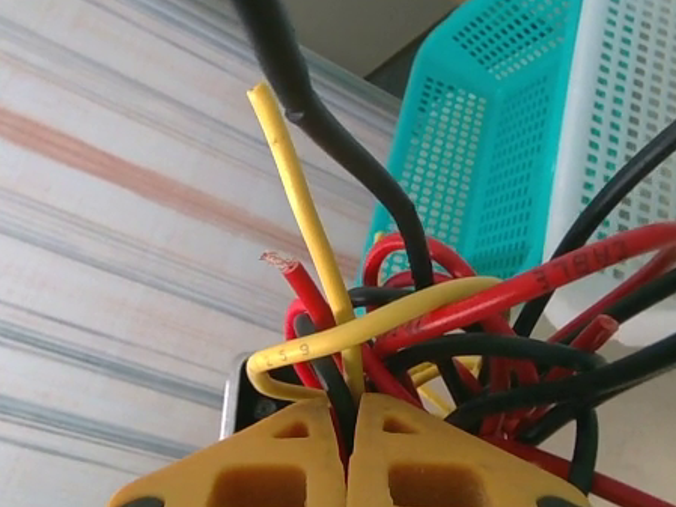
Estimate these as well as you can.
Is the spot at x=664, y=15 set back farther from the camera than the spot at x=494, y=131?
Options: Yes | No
No
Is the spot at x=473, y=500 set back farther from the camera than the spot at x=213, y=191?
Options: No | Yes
No
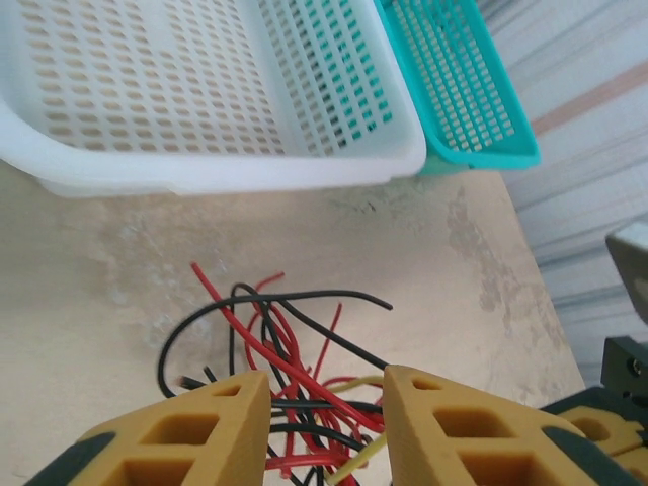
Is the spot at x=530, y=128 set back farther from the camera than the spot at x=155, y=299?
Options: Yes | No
Yes
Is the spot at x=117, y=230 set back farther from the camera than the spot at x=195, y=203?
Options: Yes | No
No
